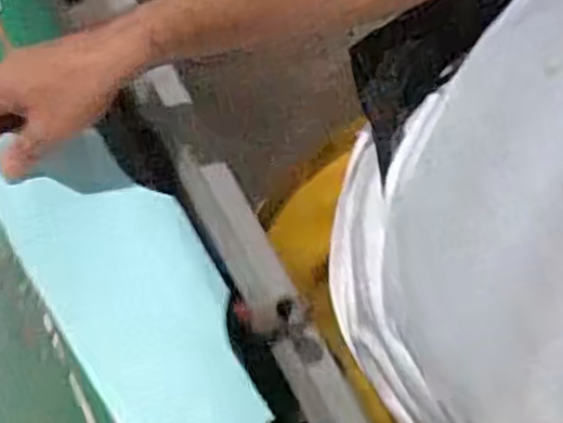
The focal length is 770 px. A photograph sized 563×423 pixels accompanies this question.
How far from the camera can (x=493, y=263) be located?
373 millimetres

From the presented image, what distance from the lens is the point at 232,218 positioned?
64.6cm

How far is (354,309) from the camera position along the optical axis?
60.3 centimetres

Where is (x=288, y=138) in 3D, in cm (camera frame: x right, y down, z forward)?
(0.3, -6.3, 67.6)

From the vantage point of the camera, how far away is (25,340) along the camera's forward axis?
1.830 feet

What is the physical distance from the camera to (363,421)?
61.2 centimetres

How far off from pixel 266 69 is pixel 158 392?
0.268 meters

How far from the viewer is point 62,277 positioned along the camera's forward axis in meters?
0.569

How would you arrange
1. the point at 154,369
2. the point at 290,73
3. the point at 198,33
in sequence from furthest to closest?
the point at 290,73
the point at 154,369
the point at 198,33

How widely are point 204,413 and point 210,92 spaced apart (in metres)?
0.256

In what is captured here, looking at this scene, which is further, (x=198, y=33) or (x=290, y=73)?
(x=290, y=73)

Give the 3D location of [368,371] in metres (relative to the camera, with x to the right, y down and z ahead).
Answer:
(0.061, 0.118, 0.599)

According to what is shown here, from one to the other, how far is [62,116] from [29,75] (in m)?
0.036

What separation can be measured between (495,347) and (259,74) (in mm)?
316

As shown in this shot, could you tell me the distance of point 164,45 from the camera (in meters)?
0.498

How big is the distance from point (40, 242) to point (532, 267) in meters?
0.358

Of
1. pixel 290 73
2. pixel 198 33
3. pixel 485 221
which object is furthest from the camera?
pixel 290 73

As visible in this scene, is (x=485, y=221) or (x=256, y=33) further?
(x=256, y=33)

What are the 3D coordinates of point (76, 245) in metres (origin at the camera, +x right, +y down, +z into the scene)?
(-0.158, 0.027, 0.577)

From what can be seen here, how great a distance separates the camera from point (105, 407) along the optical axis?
553 millimetres

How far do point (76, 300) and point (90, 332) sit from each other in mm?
26

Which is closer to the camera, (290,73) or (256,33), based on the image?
(256,33)

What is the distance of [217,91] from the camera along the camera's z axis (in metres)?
0.637
